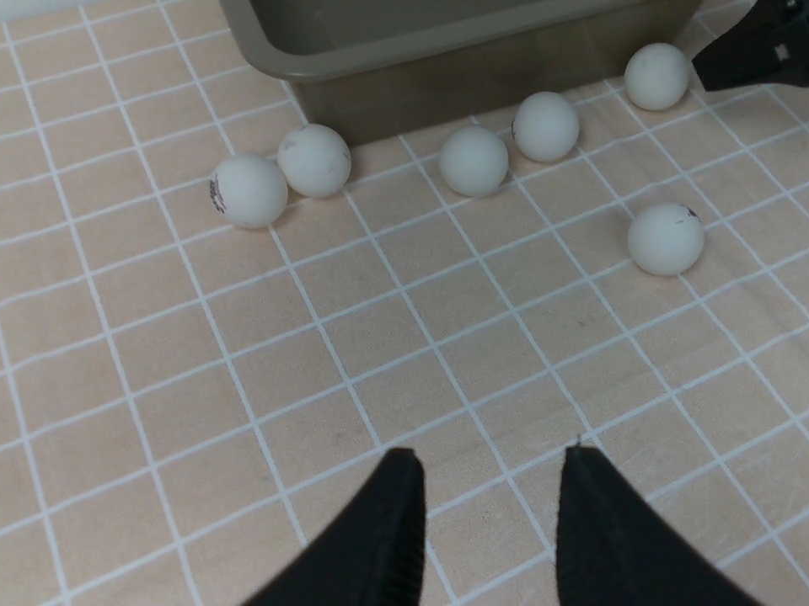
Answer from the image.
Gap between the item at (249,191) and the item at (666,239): 18.4 cm
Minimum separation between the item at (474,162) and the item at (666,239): 7.6 cm
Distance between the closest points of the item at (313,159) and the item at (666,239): 15.6 cm
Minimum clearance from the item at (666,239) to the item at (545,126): 6.6 cm
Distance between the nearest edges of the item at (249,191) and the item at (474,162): 8.4 cm
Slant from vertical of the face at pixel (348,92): 16°
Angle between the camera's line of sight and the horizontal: 58°
